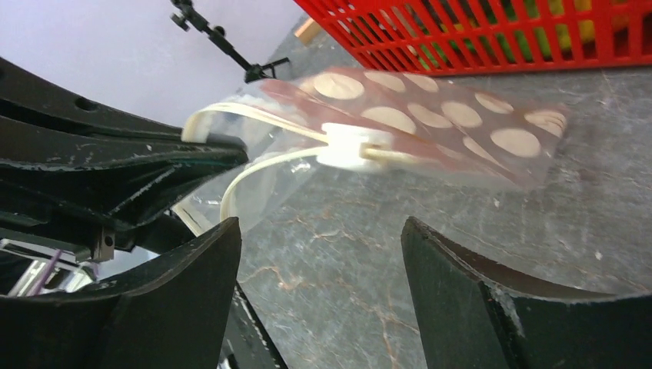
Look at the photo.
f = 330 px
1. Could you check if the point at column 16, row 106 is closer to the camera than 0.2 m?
yep
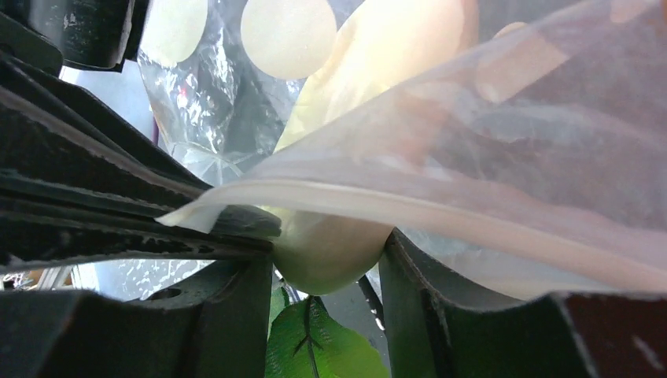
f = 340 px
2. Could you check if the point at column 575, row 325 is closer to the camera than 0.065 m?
yep
